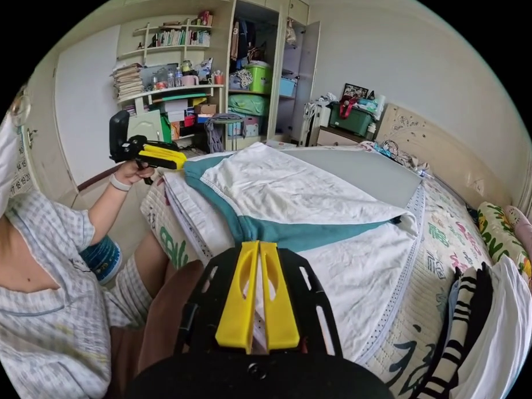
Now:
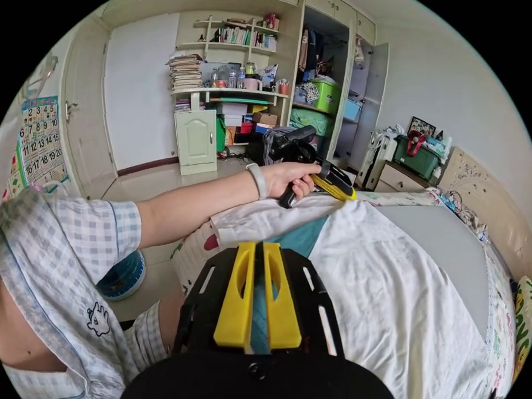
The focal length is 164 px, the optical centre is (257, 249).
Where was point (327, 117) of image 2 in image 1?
[263, 98]
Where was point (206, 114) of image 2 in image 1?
[151, 115]
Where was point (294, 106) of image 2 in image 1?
[230, 93]
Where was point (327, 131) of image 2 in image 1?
[265, 110]
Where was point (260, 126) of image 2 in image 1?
[201, 117]
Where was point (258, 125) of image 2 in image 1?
[199, 116]
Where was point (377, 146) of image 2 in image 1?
[311, 115]
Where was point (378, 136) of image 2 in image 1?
[311, 106]
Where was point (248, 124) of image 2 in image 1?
[191, 117]
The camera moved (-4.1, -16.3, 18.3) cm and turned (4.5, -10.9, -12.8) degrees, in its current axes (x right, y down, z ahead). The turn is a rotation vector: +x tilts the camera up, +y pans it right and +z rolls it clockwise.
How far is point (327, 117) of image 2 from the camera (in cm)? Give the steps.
Same point in image 1: (263, 98)
Lens distortion: too large to triangulate
Depth by eye ≈ 166.8 cm
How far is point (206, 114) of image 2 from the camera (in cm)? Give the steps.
Same point in image 1: (151, 115)
Lens distortion: too large to triangulate
Depth by eye ≈ 130.1 cm
